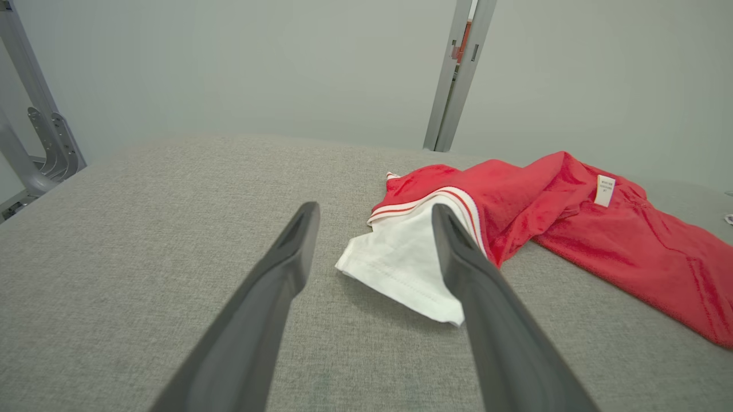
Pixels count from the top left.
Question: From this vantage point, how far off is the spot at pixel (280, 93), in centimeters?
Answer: About 67.1 centimeters from the camera.

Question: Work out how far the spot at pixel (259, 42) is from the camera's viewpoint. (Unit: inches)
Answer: It's roughly 23.9 inches from the lens.

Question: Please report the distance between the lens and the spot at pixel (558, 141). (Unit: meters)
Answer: The depth is 0.735 meters.

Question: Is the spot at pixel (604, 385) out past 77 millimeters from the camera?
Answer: yes

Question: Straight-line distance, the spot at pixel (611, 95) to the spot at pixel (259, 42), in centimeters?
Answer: Roughly 85.0 centimeters.

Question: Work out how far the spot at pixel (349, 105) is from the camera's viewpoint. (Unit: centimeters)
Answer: Around 68.7 centimeters.

